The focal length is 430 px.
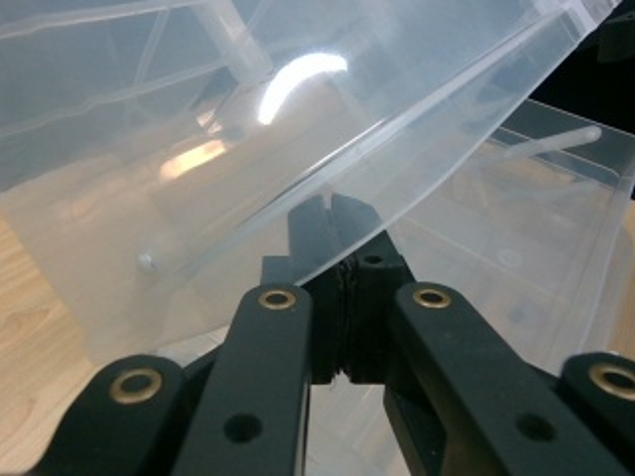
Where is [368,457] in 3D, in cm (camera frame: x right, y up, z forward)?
(3.3, -14.3, 28.2)

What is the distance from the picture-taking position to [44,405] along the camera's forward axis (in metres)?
0.28

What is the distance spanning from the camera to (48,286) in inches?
13.77

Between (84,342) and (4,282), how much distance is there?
0.330 ft

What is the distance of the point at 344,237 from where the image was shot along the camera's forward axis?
9.4 centimetres

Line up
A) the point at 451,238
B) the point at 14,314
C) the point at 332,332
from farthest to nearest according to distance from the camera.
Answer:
1. the point at 451,238
2. the point at 14,314
3. the point at 332,332

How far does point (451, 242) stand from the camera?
1.328 feet

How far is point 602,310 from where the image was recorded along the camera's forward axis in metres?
0.40

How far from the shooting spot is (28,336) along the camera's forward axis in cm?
31.4

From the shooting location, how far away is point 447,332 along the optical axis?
0.227ft

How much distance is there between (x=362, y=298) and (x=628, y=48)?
24.8 cm

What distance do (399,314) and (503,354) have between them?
0.057ft

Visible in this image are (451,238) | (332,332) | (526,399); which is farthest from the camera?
(451,238)

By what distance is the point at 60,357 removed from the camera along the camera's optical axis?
0.30m

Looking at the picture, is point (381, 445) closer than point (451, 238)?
Yes

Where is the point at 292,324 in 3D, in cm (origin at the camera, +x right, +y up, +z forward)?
(-0.4, -1.4, 7.1)

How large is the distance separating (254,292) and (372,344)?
0.03m

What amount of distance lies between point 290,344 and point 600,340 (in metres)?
0.40

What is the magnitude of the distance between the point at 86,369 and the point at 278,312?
288 millimetres

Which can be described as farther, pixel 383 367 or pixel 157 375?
pixel 383 367

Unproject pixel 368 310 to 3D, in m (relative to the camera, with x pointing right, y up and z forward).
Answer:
(0.010, -0.015, 0.088)

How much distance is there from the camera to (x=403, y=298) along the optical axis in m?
0.08

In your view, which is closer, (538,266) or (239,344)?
(239,344)
